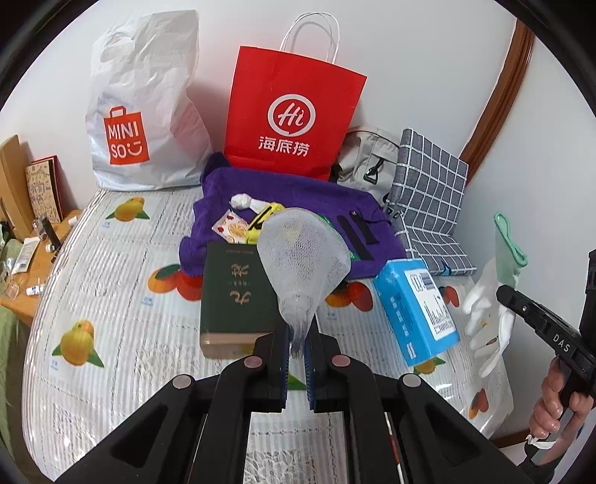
More than 4 inches between the camera and point x=176, y=362?
Answer:
yes
Compare the depth of point x=208, y=214 and point x=297, y=181; which is closer to the camera?
Answer:
point x=208, y=214
What's the length of the vector from point x=288, y=156 to point x=413, y=245? In inches, please.
Answer:
11.9 inches
What is the distance between the camera and point x=413, y=245? In inches, please.
Answer:
16.0 inches
What's the range from the camera to point x=288, y=156? In inches, please.
Answer:
16.4 inches
Say the depth of point x=270, y=159. In inches, please.
Answer:
16.6 inches
